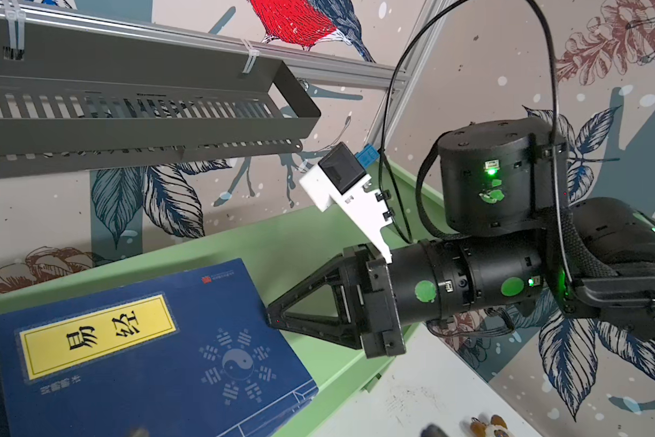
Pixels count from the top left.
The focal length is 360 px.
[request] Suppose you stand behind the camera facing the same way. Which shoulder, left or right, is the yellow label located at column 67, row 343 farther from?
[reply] right
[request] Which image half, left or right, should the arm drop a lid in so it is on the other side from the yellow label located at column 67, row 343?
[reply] right
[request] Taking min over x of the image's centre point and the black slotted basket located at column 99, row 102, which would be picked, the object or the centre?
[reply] the object
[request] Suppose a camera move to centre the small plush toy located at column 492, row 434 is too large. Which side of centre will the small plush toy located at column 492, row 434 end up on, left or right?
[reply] left
